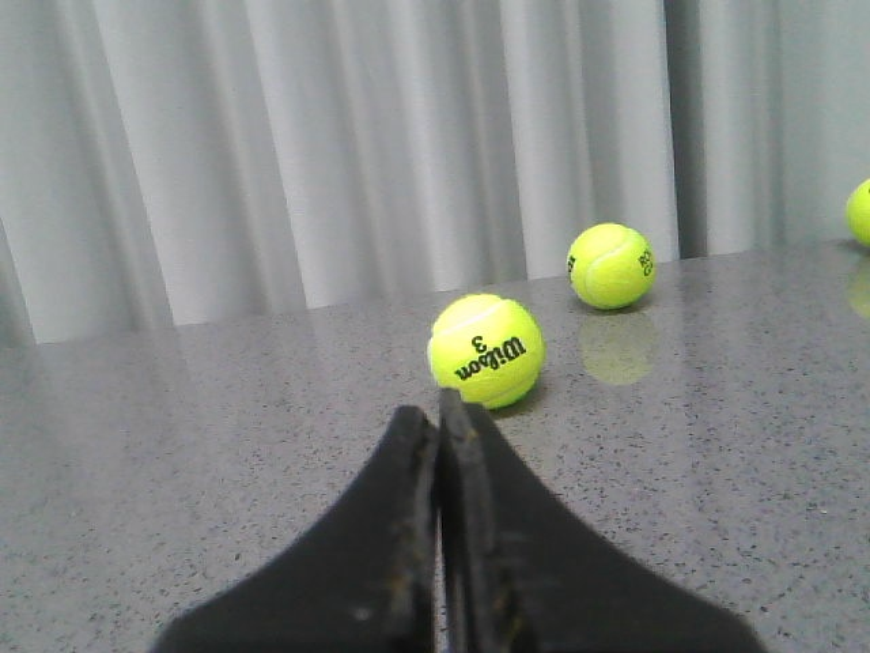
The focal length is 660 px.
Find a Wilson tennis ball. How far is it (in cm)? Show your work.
Location: (487, 350)
Edge pixels: (431, 334), (541, 365)
Size in pixels = √((541 − 431)² + (365 − 334)²) = 114 px
Real size ≈ 6.5 cm
Depth = focal length × real size ÷ size in pixels = 660 × 6.5 ÷ 114 = 37.6 cm
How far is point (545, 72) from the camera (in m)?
0.615
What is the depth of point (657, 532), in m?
0.267
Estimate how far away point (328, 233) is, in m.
0.668
